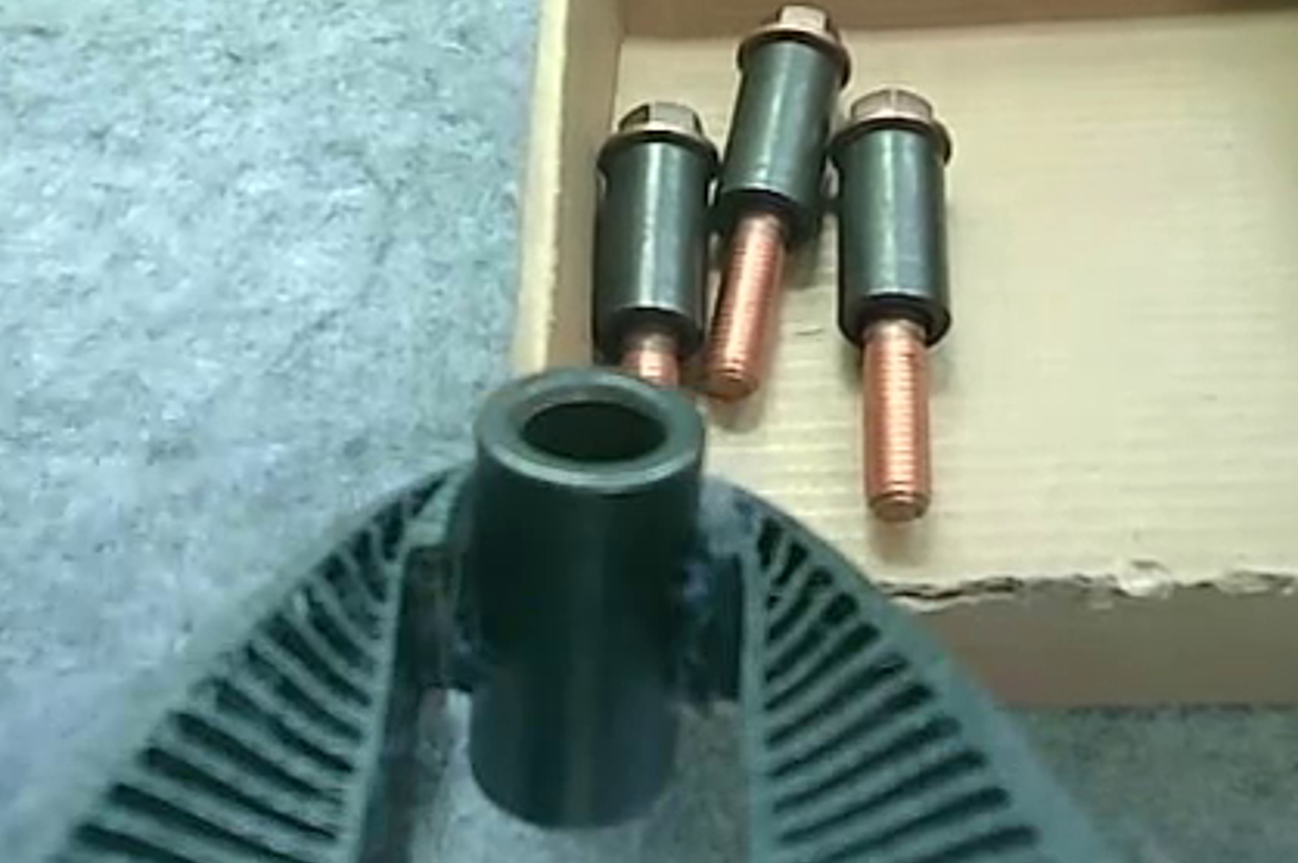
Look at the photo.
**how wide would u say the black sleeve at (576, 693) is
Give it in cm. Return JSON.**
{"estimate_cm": 1.9}

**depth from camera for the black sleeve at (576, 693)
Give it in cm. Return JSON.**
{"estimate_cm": 11.3}

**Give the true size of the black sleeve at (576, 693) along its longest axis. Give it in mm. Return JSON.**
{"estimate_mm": 38}

